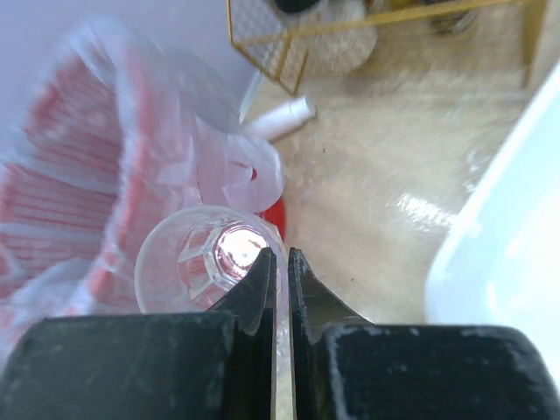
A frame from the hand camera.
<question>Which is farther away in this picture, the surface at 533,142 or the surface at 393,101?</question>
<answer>The surface at 393,101 is the more distant one.</answer>
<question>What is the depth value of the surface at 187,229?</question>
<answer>It's roughly 16.5 centimeters from the lens.</answer>
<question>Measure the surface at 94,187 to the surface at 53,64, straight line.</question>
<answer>Roughly 13.2 centimeters in a straight line.</answer>
